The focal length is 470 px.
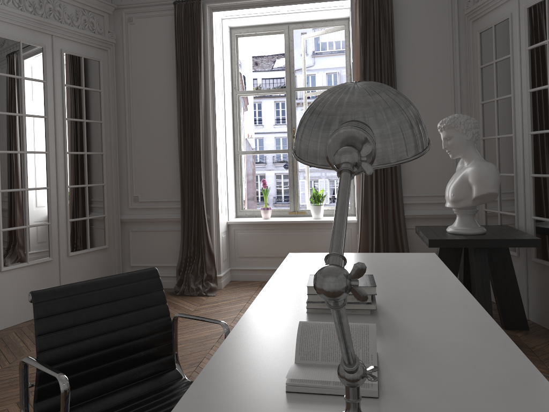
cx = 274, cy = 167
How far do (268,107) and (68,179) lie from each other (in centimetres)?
455

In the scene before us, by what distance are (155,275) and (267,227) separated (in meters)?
3.60

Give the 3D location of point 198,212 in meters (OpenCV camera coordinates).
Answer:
(-0.82, 0.48, 5.07)

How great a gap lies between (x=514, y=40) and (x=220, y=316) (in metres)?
3.42

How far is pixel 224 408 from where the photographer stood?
3.62 ft

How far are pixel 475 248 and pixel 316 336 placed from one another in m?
2.52

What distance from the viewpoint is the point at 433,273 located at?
2.36 metres

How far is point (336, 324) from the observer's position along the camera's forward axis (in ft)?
1.58

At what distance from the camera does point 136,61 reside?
5.30m

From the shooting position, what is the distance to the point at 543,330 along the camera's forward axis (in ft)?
11.8

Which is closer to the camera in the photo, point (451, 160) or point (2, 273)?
point (2, 273)

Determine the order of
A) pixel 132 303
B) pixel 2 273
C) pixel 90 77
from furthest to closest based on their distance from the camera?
pixel 90 77 → pixel 2 273 → pixel 132 303

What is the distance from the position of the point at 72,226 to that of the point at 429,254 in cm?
347

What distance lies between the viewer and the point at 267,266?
5.43m

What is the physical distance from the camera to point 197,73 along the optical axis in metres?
5.13

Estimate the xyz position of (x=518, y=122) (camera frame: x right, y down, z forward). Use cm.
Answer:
(200, -37, 390)

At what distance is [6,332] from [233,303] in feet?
6.35

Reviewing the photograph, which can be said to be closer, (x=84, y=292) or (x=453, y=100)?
(x=84, y=292)

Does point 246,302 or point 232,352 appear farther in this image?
point 246,302

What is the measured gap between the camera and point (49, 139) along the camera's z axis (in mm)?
4459

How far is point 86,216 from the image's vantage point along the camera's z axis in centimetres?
486

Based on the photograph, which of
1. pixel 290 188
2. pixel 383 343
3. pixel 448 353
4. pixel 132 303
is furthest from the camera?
pixel 290 188

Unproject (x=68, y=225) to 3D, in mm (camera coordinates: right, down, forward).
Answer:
(-2015, 562, 4632)
